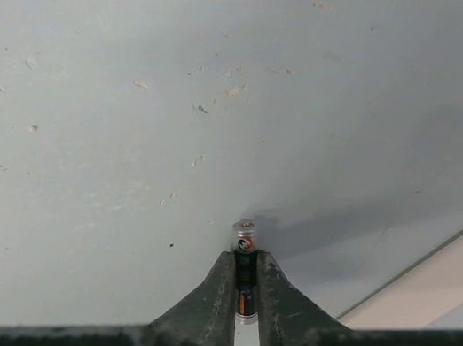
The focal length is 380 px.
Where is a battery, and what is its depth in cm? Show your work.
Position in the image: (246, 234)
Edges: (245, 219), (245, 323)
Size in pixels = 323 - 219 = 104 px
True size ~ 3.8 cm
Depth = focal length * true size / size in pixels = 380 * 3.8 / 104 = 13.9 cm
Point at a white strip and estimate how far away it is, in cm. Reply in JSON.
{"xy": [452, 274], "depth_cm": 16.2}
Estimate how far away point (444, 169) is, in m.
0.144
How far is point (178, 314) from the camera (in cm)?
8.4
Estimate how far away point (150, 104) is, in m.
0.126
